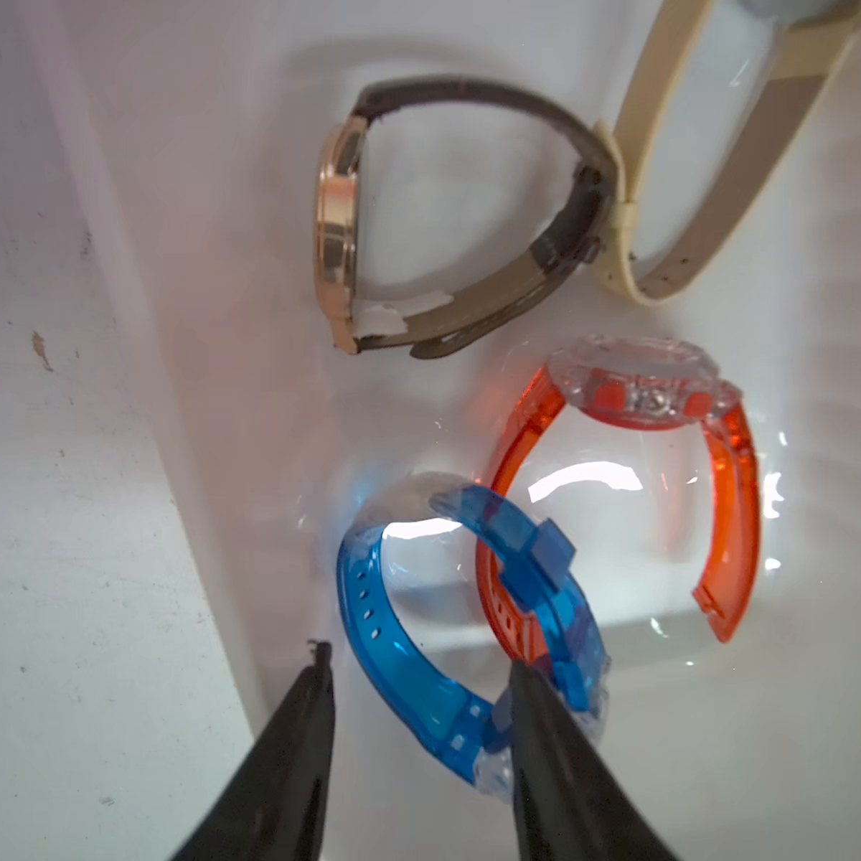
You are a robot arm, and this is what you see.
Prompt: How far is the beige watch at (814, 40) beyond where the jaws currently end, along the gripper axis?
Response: 7.0 cm forward.

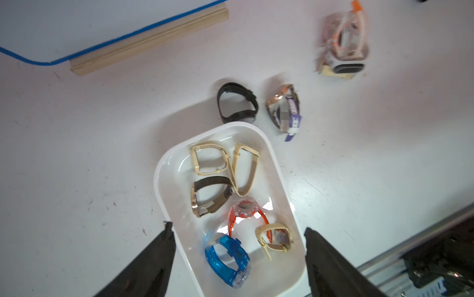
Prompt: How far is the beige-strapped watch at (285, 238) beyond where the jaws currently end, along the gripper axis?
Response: 12.3 cm forward.

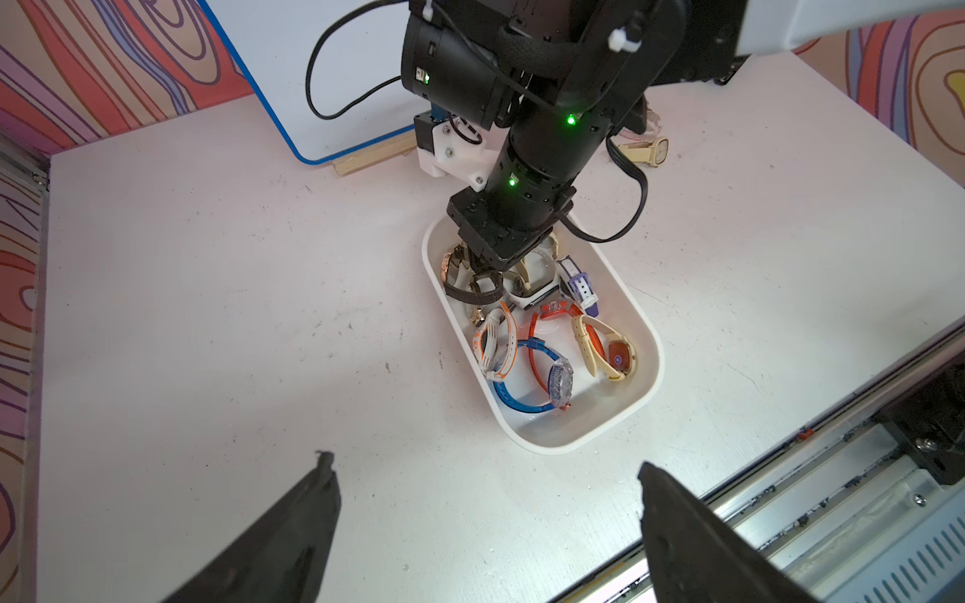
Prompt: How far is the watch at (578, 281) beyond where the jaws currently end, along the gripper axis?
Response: 23.9 cm forward.

